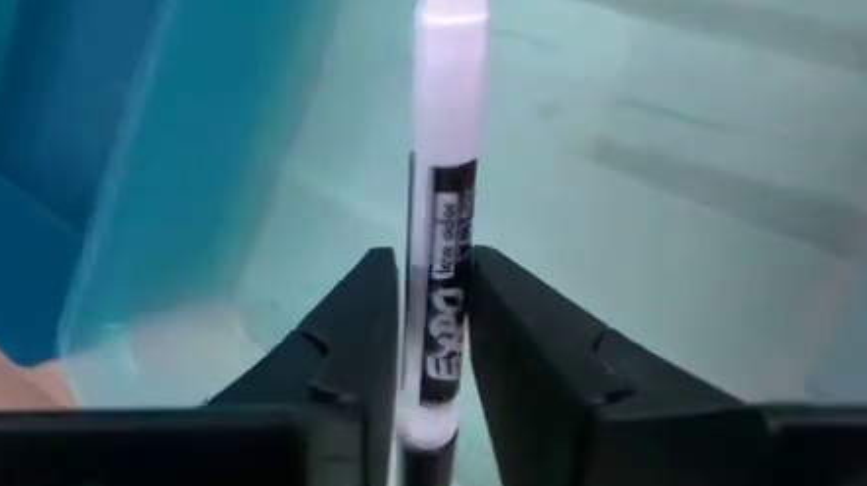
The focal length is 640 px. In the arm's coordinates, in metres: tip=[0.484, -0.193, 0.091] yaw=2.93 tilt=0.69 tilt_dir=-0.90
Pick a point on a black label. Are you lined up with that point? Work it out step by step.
Black label: at (444, 277)
Spot straight below the gripper: (575, 245)
Error right in the picture ≈ 0.008 m, ignoring height (the point only appears left of the landing spot because of the viewpoint)
Error up in the picture ≈ 0.001 m
Picture right, in the arm's axes = (cos(yaw), sin(yaw)) = (cos(2.93), sin(2.93)) = (-0.978, 0.210)
Picture up, in the arm's axes = (-sin(yaw), cos(yaw)) = (-0.210, -0.978)
Move = error right × picture right + error up × picture up = 0.008 × (-0.978, 0.210) + 0.001 × (-0.210, -0.978) = (-0.008, 0.001) m
New position = tip + move = (0.484, -0.193) + (-0.008, 0.001) = (0.476, -0.192) m
Length of the move = √((-0.008)² + 0.001²) = 0.008 m
Lined up (within 0.02 m)? 0.008 < 0.02, so yes
